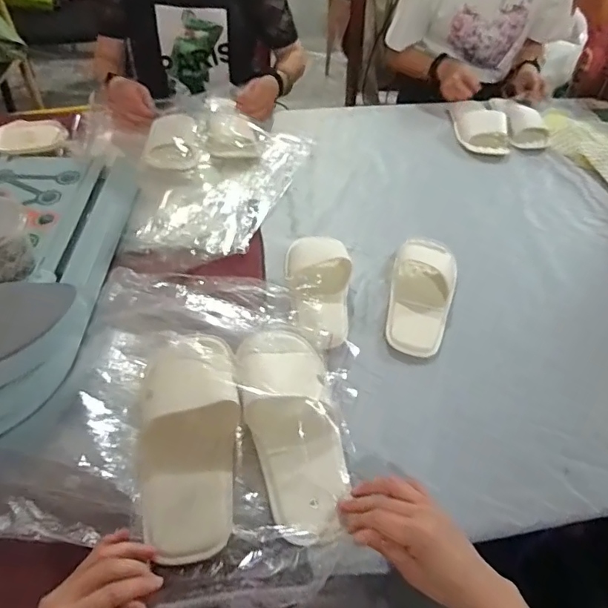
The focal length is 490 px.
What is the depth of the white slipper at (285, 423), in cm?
58.0
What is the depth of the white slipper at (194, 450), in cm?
54.5
